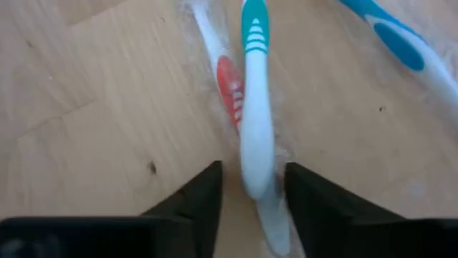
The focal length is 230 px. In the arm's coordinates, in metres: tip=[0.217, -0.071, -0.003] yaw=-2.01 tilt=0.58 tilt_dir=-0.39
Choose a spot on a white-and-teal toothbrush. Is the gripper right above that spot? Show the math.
White-and-teal toothbrush: at (255, 129)
Spot straight below the gripper: (252, 169)
Error right in the picture ≈ 0.000 m
Error up in the picture ≈ 0.014 m
Picture right, in the arm's axes = (cos(yaw), sin(yaw)) = (cos(-2.01), sin(-2.01)) = (-0.425, -0.905)
Picture up, in the arm's axes = (-sin(yaw), cos(yaw)) = (0.905, -0.425)
Move = error right * picture right + error up * picture up = 0.000 * (-0.425, -0.905) + 0.014 * (0.905, -0.425) = (0.013, -0.006) m
New position = tip + move = (0.217, -0.071) + (0.013, -0.006) = (0.230, -0.077) m
Distance to move = sqrt(0.013^2 + (-0.006)^2) = 0.014 m
Lined up (within 0.02 m)? 0.014 < 0.02, so yes
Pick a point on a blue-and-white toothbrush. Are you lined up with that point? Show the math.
Blue-and-white toothbrush: at (390, 39)
Spot straight below the gripper: (252, 169)
Error right in the picture ≈ 0.070 m
Error up in the picture ≈ 0.063 m
Picture right, in the arm's axes = (cos(yaw), sin(yaw)) = (cos(-2.01), sin(-2.01)) = (-0.425, -0.905)
Picture up, in the arm's axes = (-sin(yaw), cos(yaw)) = (0.905, -0.425)
Move = error right * picture right + error up * picture up = 0.070 * (-0.425, -0.905) + 0.063 * (0.905, -0.425) = (0.027, -0.090) m
New position = tip + move = (0.217, -0.071) + (0.027, -0.090) = (0.244, -0.161) m
Distance to move = sqrt(0.027^2 + (-0.090)^2) = 0.094 m
Lined up (within 0.02 m)? 0.094 >= 0.02, so no
